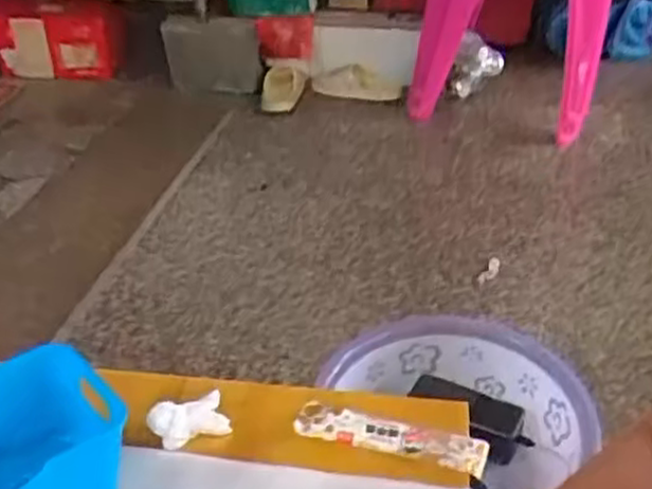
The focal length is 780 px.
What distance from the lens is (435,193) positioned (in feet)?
5.569

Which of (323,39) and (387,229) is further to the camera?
(323,39)

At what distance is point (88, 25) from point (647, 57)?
1.644 m

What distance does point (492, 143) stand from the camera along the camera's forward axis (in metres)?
1.842

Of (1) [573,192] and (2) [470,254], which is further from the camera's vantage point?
(1) [573,192]

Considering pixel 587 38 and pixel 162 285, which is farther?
pixel 587 38

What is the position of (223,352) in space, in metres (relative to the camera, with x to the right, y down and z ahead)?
(-0.172, 0.183, 1.325)

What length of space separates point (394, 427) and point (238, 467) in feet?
0.366

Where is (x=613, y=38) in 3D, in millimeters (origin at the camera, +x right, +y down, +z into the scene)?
(877, -628, 2353)

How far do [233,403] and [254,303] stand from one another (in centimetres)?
86.1

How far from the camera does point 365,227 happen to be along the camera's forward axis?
159.9 cm

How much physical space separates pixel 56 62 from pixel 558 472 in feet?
5.905

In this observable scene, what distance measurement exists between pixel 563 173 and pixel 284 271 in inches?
28.31

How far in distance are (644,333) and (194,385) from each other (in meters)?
1.029

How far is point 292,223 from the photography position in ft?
5.287

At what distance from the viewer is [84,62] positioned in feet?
6.953

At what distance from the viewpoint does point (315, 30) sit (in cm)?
202.5

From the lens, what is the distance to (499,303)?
1449mm

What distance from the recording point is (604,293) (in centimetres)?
145.6

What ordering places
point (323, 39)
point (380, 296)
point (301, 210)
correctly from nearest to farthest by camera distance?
point (380, 296) → point (301, 210) → point (323, 39)

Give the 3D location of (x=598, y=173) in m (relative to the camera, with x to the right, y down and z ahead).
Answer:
(0.642, -0.168, 1.819)

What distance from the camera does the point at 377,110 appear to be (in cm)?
205.0

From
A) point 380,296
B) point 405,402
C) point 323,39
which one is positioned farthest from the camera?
point 323,39
